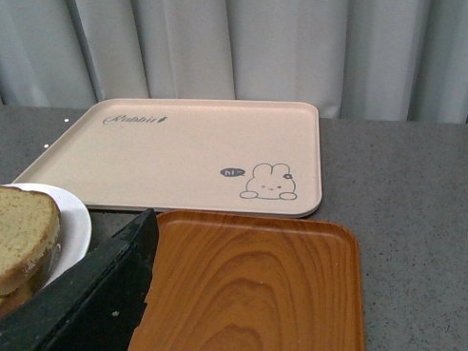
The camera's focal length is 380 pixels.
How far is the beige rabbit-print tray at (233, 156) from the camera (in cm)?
53.1
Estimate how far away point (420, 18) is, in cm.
54.0
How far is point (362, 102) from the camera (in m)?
0.62
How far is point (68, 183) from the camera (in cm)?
48.1
